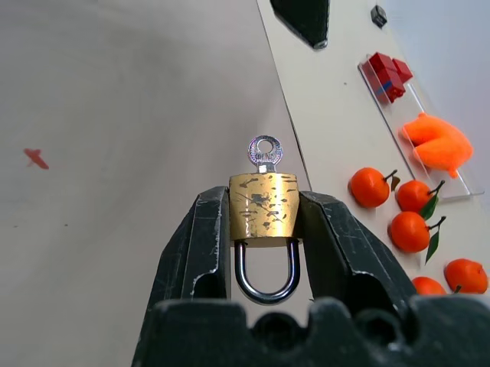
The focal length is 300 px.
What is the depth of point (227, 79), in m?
0.296
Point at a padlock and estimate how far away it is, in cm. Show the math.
Pixel: (264, 196)
Opposite edges: (262, 135), (267, 303)
Span in the image = √((267 - 262)² + (303 - 135)²) = 168 px
Real span ≈ 5.9 cm
Depth = focal length × real span / span in the image = 300 × 5.9 / 168 = 10.5 cm
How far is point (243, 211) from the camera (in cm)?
9.6
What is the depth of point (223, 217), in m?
0.083
